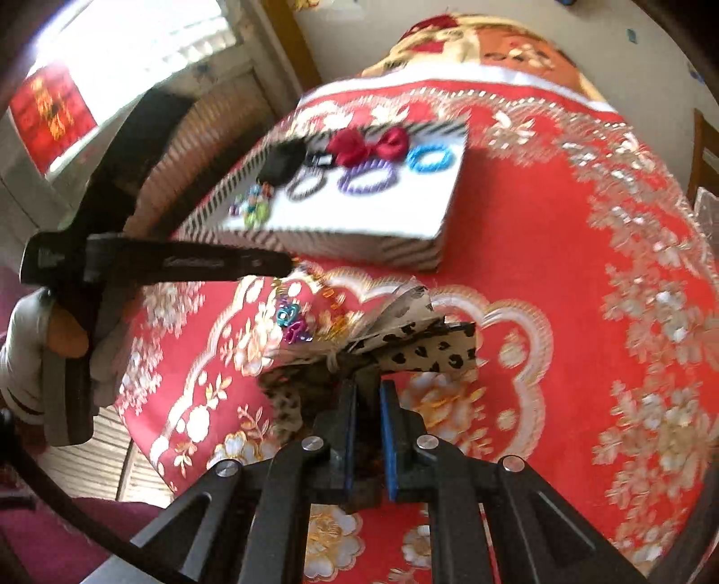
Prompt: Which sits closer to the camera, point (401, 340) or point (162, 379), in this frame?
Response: Between point (401, 340) and point (162, 379), the one that comes first in depth is point (401, 340).

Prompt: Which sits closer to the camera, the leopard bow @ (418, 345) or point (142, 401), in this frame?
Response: Between the leopard bow @ (418, 345) and point (142, 401), the one that comes first in depth is the leopard bow @ (418, 345).

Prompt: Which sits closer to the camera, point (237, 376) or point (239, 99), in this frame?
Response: Between point (237, 376) and point (239, 99), the one that comes first in depth is point (237, 376).

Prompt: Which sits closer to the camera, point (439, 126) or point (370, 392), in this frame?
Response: Between point (439, 126) and point (370, 392), the one that comes first in depth is point (370, 392).

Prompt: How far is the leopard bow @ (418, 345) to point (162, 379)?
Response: Taking depth into account, the leopard bow @ (418, 345) and point (162, 379) are 26.8 cm apart.

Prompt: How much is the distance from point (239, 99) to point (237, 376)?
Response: distance from point (239, 99) to point (237, 376) is roughly 76.8 cm

